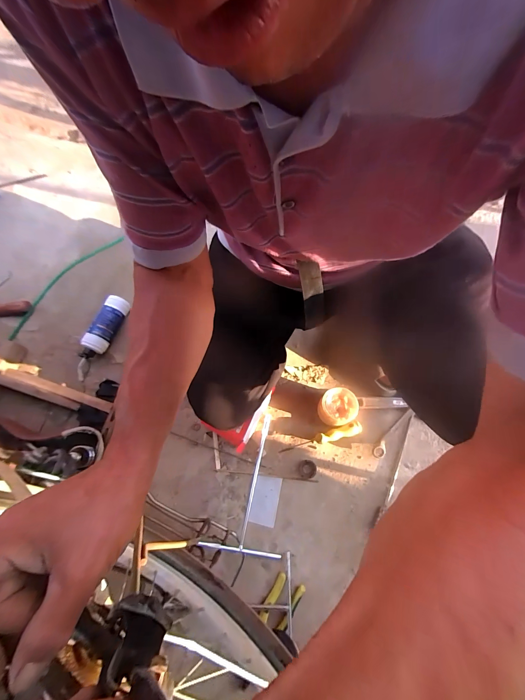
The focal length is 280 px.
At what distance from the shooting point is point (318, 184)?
21.4 cm

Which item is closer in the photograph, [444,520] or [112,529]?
[444,520]

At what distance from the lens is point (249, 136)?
0.189 metres

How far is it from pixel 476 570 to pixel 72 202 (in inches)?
52.46

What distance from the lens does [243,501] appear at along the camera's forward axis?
647 mm

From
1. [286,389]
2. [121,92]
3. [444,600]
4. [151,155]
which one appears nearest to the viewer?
[444,600]

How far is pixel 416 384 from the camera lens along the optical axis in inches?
17.05

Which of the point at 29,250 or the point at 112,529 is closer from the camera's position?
the point at 112,529

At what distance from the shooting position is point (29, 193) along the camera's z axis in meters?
0.994

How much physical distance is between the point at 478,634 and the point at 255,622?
44.6cm

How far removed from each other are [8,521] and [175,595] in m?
0.374

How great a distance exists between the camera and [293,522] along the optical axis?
2.028 ft

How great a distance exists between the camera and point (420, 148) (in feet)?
0.570

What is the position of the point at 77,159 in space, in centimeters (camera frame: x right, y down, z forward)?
(-74.1, -76.5, 111.7)

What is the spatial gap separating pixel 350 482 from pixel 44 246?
4.014 feet

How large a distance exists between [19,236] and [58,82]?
42.82 inches

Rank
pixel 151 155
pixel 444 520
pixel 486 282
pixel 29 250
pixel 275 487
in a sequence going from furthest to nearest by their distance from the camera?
1. pixel 29 250
2. pixel 275 487
3. pixel 486 282
4. pixel 151 155
5. pixel 444 520

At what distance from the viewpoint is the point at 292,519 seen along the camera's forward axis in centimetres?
62.1

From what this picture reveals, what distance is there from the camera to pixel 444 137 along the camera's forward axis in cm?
16.3

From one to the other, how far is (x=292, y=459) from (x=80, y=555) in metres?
0.544

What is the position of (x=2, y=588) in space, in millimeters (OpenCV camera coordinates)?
(-162, 149, 174)

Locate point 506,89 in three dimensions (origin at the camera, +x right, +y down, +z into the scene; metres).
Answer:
(0.116, -0.124, 0.132)

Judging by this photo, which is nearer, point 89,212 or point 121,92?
point 121,92
